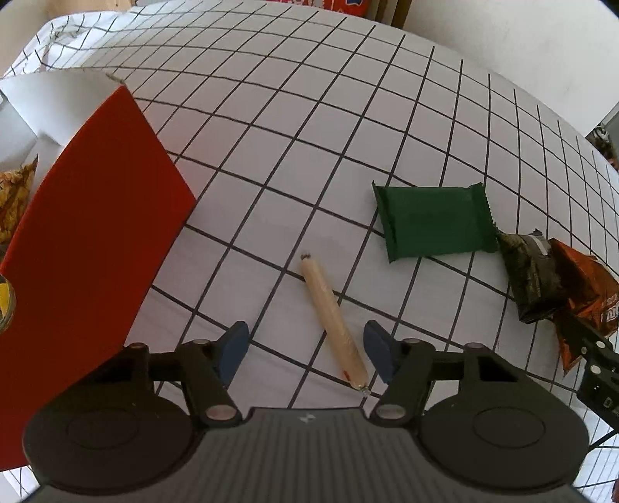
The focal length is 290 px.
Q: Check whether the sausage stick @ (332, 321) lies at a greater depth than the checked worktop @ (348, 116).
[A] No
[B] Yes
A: [A]
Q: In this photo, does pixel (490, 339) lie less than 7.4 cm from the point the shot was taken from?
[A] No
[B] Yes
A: [A]
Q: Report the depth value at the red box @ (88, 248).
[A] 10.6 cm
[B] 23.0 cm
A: [A]
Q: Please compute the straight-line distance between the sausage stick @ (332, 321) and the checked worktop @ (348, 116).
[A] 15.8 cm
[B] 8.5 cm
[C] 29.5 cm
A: [A]
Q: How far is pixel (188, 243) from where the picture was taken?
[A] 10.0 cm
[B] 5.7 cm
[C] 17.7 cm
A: [C]
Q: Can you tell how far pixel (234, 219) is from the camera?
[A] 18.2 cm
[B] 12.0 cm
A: [A]
